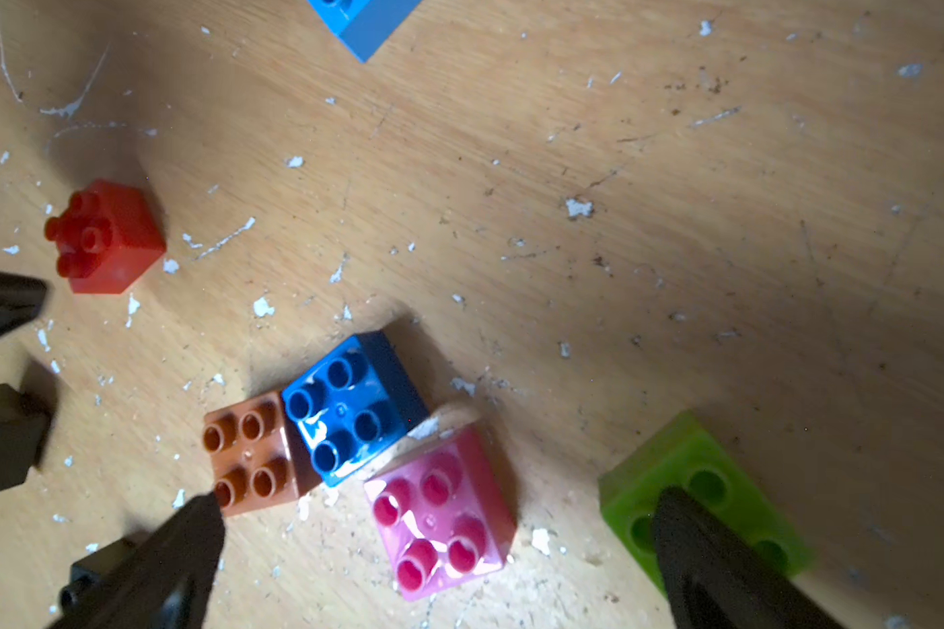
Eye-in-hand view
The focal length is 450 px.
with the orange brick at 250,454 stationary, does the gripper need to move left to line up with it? yep
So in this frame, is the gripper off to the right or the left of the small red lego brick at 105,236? right
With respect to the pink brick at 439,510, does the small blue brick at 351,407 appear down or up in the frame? up
